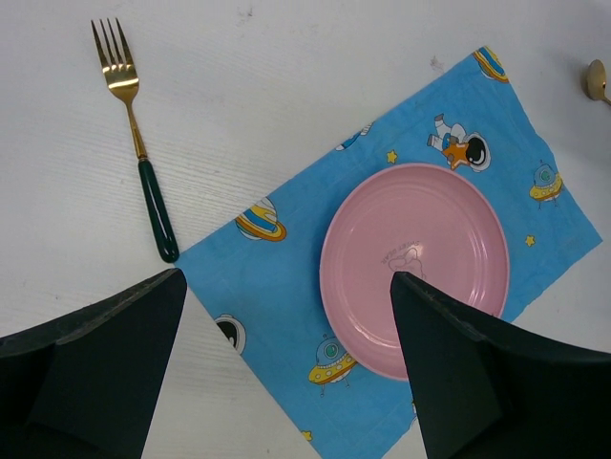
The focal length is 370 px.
Comparing pixel x=497, y=21 with the fork seen at x=139, y=145, the nearer to the camera is the fork seen at x=139, y=145.
The camera's distance to pixel x=180, y=38 comes out to 31.2 centimetres.
The camera's distance to pixel x=422, y=88 comes out to 37.4 centimetres.
The camera's distance to pixel x=430, y=348 comes out to 10.6 centimetres.
The 3D distance between pixel x=430, y=348 and pixel x=180, y=38 comes to 31.7 centimetres.
Looking through the camera, pixel x=148, y=77 is about 30.4 centimetres away.
